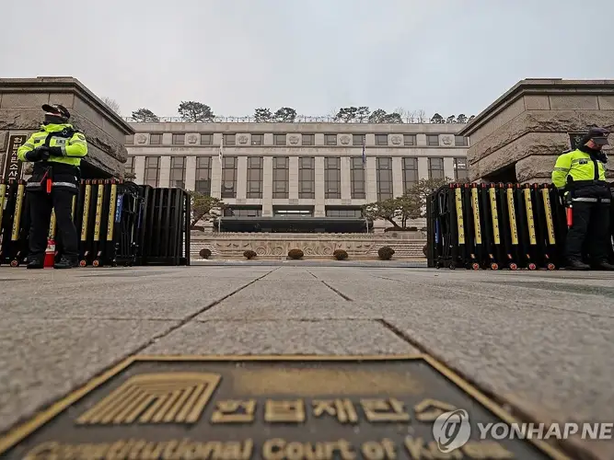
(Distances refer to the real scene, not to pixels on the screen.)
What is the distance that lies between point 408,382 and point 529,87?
29.3 ft

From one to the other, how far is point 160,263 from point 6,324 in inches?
240

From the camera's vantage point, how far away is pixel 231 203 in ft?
136

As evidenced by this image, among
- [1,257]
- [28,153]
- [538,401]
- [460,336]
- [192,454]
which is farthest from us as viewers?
[1,257]

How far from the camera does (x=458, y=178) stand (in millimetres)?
42182

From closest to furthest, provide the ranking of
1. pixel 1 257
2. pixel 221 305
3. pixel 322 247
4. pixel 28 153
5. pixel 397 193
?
pixel 221 305 < pixel 28 153 < pixel 1 257 < pixel 322 247 < pixel 397 193

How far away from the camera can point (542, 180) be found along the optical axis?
22.8 feet

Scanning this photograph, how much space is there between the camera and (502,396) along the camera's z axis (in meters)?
0.50

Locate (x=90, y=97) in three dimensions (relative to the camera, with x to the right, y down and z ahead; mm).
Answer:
(-4759, -2923, 7183)

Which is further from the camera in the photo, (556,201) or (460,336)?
(556,201)

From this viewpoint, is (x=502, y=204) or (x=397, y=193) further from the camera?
(x=397, y=193)

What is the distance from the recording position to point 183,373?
58 cm

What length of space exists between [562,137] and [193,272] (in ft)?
25.9

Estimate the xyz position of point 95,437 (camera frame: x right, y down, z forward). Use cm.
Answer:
(-25, 25, 39)

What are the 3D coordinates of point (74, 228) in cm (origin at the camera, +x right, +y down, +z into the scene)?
(-309, -2, 432)

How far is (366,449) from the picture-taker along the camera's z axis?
387mm

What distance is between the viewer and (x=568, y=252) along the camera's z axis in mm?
5137

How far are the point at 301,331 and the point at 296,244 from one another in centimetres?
2467

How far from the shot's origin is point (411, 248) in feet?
86.2

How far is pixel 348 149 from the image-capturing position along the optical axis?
4388cm

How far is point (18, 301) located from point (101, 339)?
0.87m

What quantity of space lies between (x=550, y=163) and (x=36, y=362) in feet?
28.6
